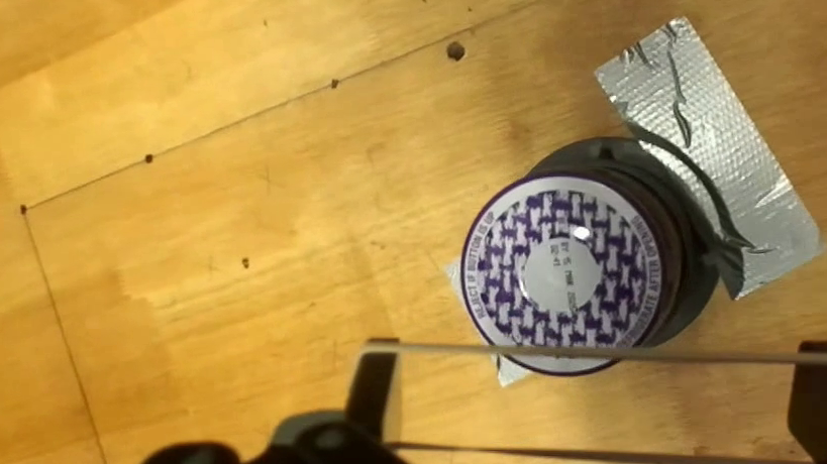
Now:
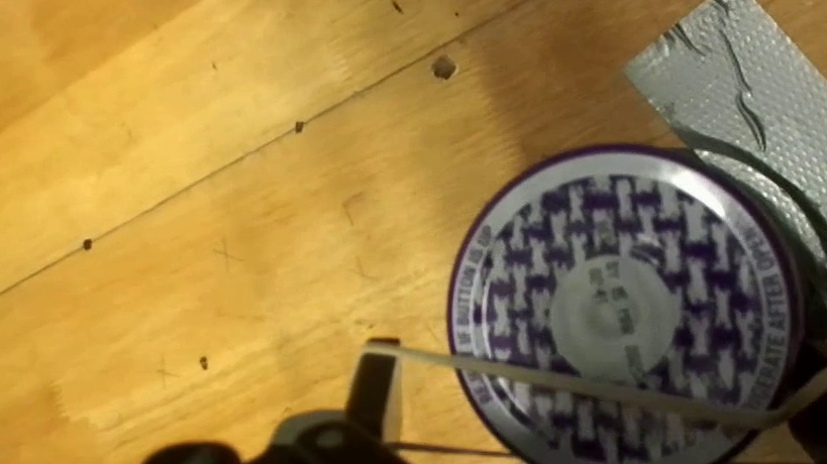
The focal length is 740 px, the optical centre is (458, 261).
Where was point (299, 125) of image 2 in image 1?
[334, 82]
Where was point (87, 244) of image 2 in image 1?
[148, 158]
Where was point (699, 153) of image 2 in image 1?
[642, 145]
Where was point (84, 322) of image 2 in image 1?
[144, 221]
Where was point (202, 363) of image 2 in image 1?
[244, 263]
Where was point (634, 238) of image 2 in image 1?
[579, 229]
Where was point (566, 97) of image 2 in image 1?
[549, 87]
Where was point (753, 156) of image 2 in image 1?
[681, 151]
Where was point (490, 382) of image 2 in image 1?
[484, 305]
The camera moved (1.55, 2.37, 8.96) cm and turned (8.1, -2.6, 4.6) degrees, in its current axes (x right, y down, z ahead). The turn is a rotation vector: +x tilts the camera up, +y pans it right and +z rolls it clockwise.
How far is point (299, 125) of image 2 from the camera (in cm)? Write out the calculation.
In image 1: (334, 82)
Lens distortion: small
Corrected for the turn = (334, 82) rotated by (-8.1, 2.6, -4.6) degrees = (361, 199)
Parallax in y = 199 - 125 = 74 px
Pixels from centre = 199 - 261 = -62 px
Depth = (focal length × move down - pixels from centre × move ahead) / parallax = (740 × 2.37 - (-62) × 8.96) / 74 = (1753.8 - (-555.52)) / 74 = 2309.32 / 74 = 31.2 cm
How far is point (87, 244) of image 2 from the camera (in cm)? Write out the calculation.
In image 1: (148, 158)
Lens distortion: small
Corrected for the turn = (148, 158) rotated by (-8.1, 2.6, -4.6) degrees = (186, 287)
Parallax in x = 186 - 87 = 99 px
Pixels from centre = 186 - 458 = -272 px
Depth = (focal length × move right - pixels from centre × move ahead) / parallax = (740 × 1.55 - (-272) × 8.96) / 99 = (1147 - (-2437.12)) / 99 = 3584.12 / 99 = 36.2 cm
